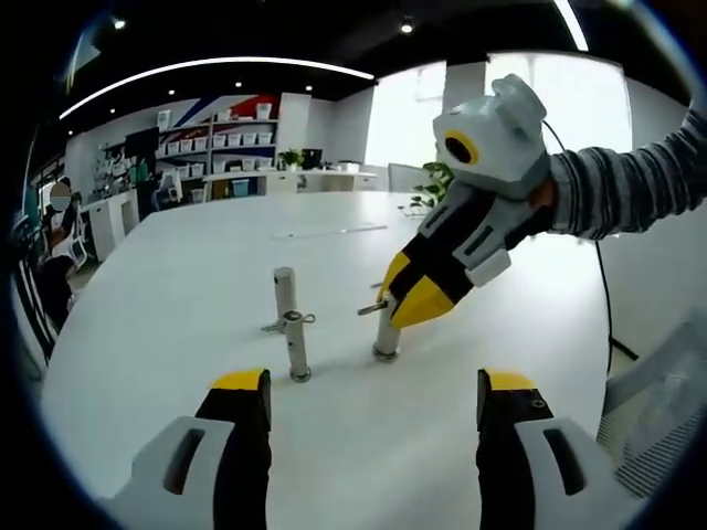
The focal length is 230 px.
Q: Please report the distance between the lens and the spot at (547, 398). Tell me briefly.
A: The depth of the spot at (547, 398) is 154 mm.
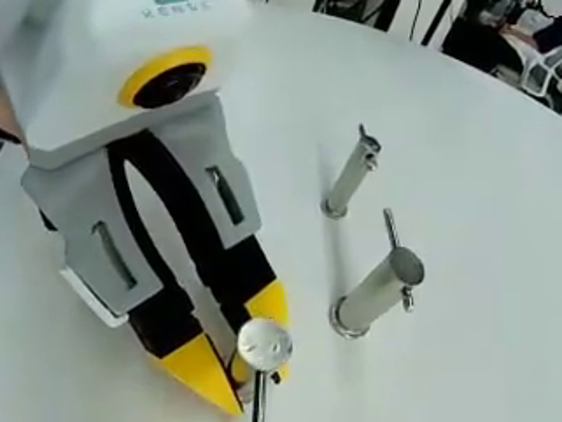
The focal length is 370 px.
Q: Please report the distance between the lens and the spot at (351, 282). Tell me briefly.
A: The depth of the spot at (351, 282) is 221 mm.
